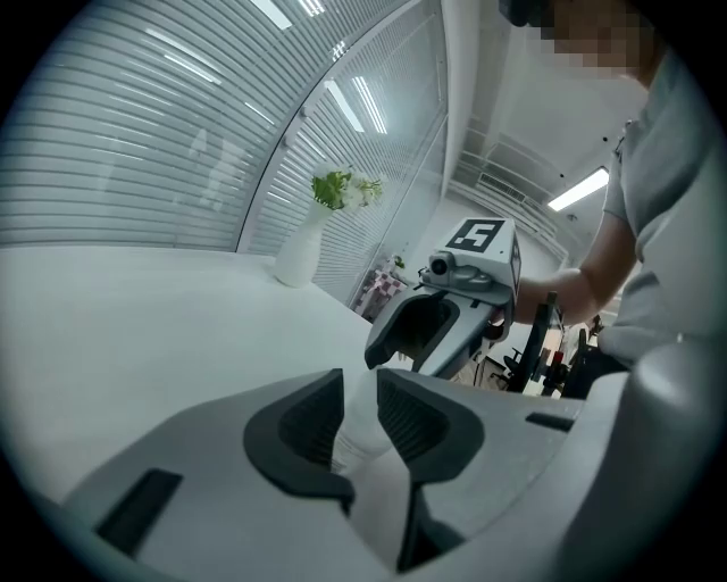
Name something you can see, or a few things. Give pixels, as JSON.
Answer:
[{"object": "cotton swab container", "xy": [362, 429]}]

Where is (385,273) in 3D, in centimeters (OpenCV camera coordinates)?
(21.2, -15.8, 155.6)

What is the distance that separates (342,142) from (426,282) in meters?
0.598

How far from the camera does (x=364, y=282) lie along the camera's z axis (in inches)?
59.71

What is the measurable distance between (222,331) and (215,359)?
47 mm

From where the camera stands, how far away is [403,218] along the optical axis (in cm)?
151.1

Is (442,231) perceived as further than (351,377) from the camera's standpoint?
Yes

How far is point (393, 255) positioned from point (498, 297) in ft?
5.934

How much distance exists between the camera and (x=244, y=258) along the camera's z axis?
0.396 m

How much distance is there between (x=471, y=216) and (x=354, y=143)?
3.401 meters

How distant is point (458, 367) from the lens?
4.46 inches

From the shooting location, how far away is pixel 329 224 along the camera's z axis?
0.717 m

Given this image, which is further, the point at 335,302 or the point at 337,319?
the point at 335,302

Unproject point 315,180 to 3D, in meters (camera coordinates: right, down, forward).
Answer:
(-0.103, -0.243, 0.333)

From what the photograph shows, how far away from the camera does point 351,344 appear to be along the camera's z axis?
12.26 inches

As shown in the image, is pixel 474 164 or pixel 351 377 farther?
pixel 474 164

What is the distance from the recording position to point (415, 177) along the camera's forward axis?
119.9cm

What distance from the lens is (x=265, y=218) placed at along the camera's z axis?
43.8 cm
